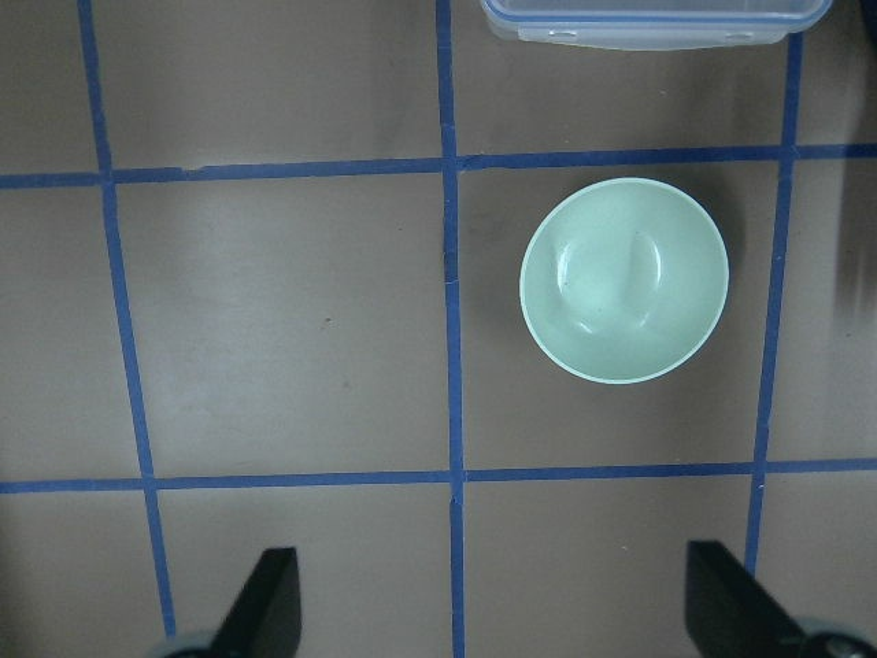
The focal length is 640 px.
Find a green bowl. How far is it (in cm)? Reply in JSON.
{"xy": [625, 263], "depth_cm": 45.9}
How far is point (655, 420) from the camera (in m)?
0.49
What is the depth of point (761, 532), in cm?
51.2
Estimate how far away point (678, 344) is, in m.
0.43
